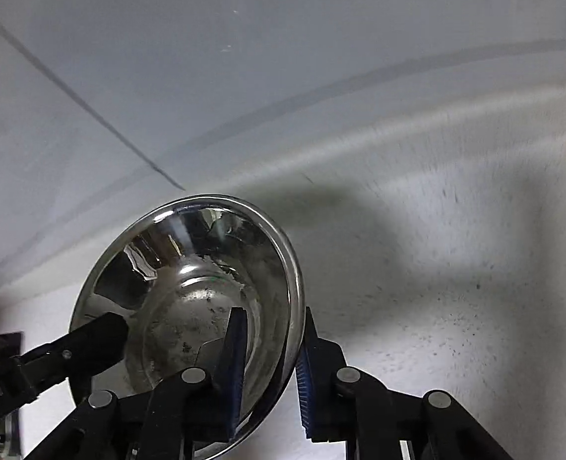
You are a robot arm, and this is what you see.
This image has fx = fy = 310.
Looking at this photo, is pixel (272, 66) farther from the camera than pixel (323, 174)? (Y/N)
N.
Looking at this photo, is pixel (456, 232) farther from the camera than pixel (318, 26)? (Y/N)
Y.
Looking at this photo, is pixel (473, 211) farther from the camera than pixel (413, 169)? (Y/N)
N.
